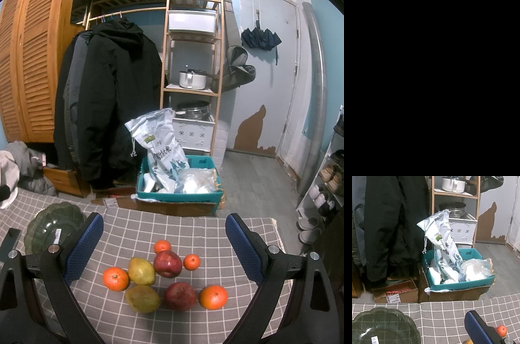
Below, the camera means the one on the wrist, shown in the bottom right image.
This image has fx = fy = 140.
Ranking point (491,212) and the grey checked tablecloth at (443,310) by depth, the farther comes out as point (491,212).
Comparing how far point (425,236) and point (503,238) are from the camera, the farther is point (503,238).
The grey checked tablecloth at (443,310) and point (425,236) sit about 30.5 centimeters from each other.
A straight line from point (446,294) to point (489,184) would be 74.8 centimeters long.
Looking through the camera, point (446,294) is about 66.2 centimeters away.
